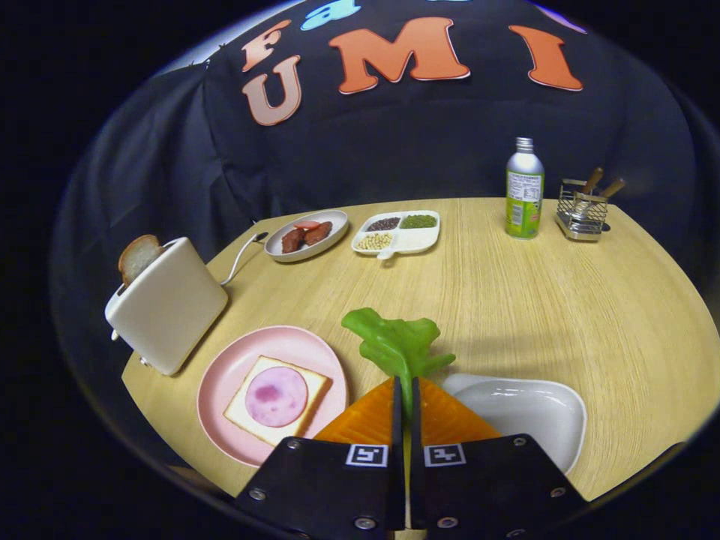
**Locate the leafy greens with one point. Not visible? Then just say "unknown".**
(395, 345)

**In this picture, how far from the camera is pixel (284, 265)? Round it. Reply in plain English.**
Pixel (284, 265) is at a depth of 19 in.

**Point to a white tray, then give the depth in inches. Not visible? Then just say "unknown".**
(529, 409), 5 in

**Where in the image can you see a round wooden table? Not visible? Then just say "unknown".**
(559, 301)

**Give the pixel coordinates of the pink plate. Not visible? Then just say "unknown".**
(221, 382)

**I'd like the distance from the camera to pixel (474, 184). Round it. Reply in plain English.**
The camera sees pixel (474, 184) at a depth of 23 in.

